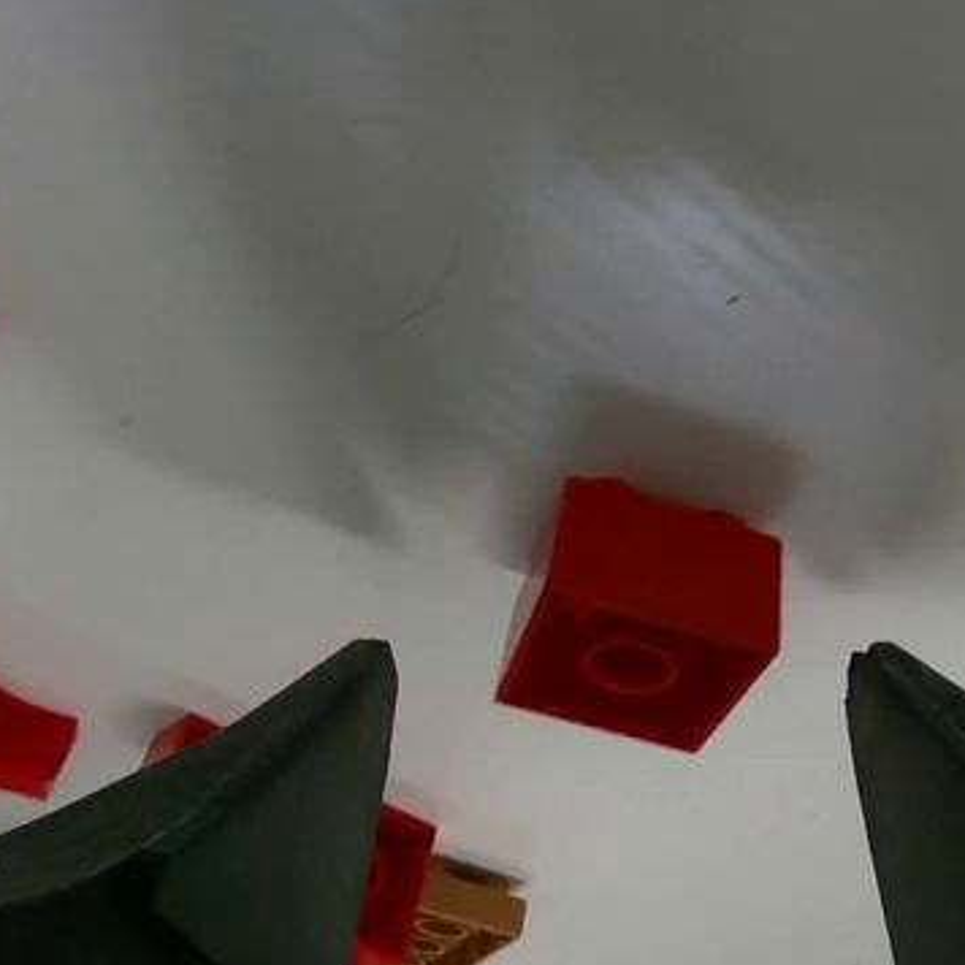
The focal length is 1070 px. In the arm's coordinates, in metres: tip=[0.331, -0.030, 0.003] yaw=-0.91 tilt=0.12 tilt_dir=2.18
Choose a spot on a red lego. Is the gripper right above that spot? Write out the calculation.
Red lego: at (641, 613)
Going straight down, the gripper lands at: (617, 655)
Error right in the image ≈ 0.004 m
Error up in the image ≈ 0.016 m
Image right, in the arm's axes = (cos(yaw), sin(yaw)) = (cos(-0.91), sin(-0.91)) = (0.614, -0.790)
Image up, in the arm's axes = (-sin(yaw), cos(yaw)) = (0.790, 0.614)
Move = error right · image right + error up · image up = 0.004 · (0.614, -0.790) + 0.016 · (0.790, 0.614) = (0.015, 0.007) m
Target = tip + move = (0.331, -0.030) + (0.015, 0.007) = (0.346, -0.023) m
Length of the move = √(0.015² + 0.007²) = 0.017 m
Lined up (within 0.02 m)? 0.017 < 0.02, so yes
